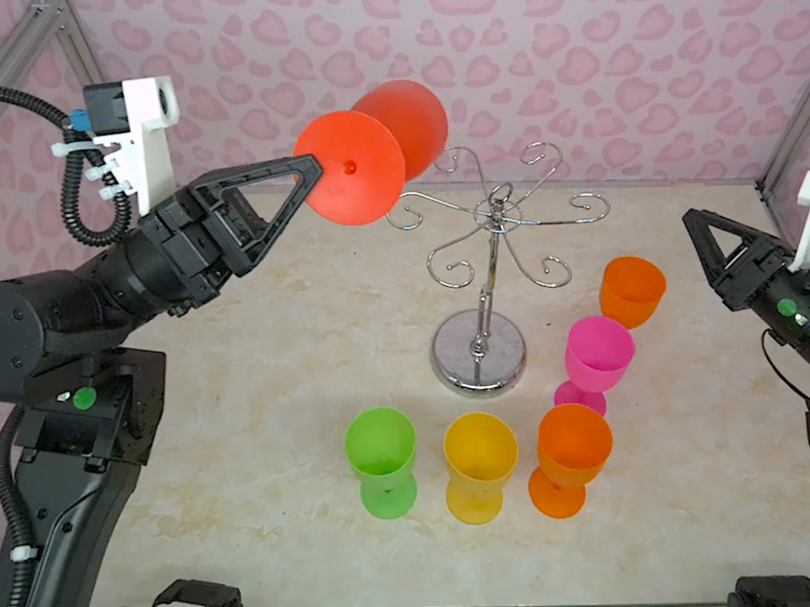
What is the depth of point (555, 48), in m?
1.051
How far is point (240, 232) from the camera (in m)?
0.426
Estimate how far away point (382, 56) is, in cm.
105.4
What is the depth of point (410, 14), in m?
1.006
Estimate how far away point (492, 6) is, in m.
0.996
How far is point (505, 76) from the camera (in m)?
1.084
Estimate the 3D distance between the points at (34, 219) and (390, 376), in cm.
56.4
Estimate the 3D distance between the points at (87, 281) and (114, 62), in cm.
78.0
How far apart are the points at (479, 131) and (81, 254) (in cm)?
69.9
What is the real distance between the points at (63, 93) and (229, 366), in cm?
49.9
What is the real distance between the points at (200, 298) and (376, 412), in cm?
41.8
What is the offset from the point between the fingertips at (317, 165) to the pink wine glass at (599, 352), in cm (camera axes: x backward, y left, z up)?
-44.8, -30.5, -20.0
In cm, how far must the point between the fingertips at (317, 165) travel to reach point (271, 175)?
3.0
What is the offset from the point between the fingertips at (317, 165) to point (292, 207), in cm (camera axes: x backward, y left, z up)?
0.1, 1.6, -2.8
